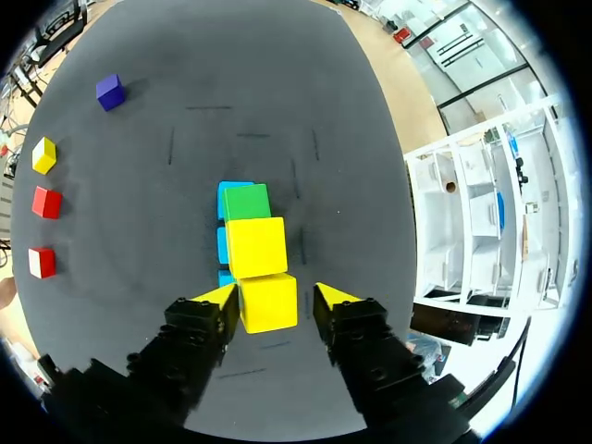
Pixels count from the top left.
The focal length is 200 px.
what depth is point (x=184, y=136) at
About 17.1 centimeters.

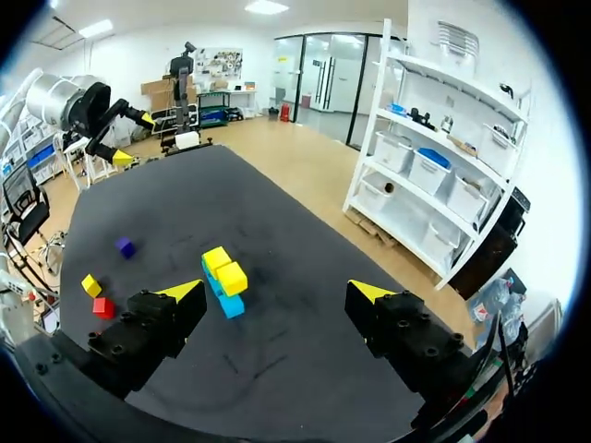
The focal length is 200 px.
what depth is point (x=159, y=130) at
About 292.7 centimeters.

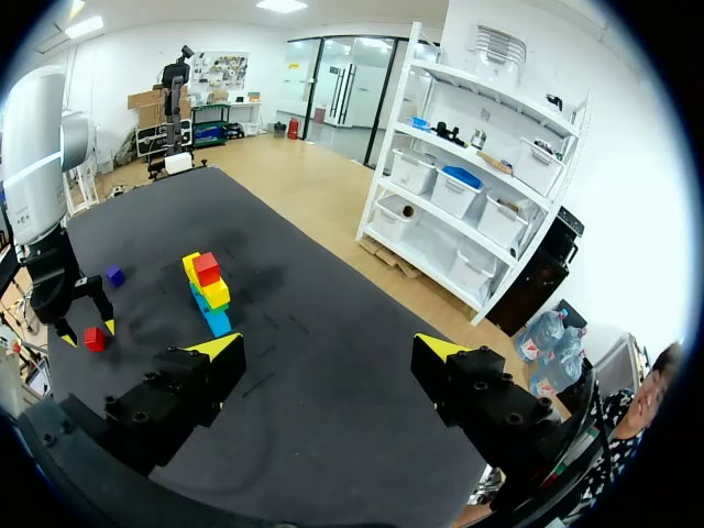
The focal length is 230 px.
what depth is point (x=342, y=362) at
About 33.2 centimeters.

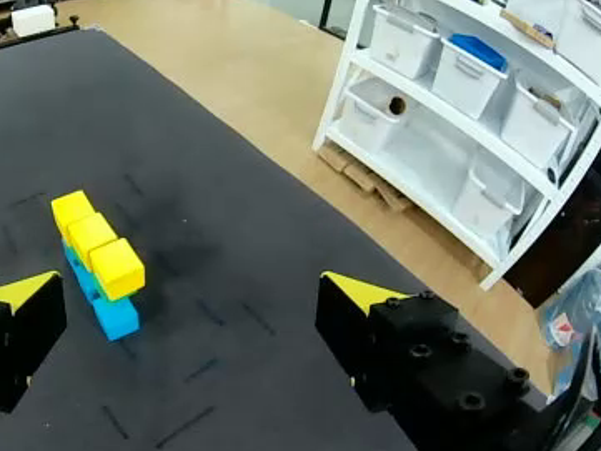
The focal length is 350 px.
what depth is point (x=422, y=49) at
About 119.9 centimeters.

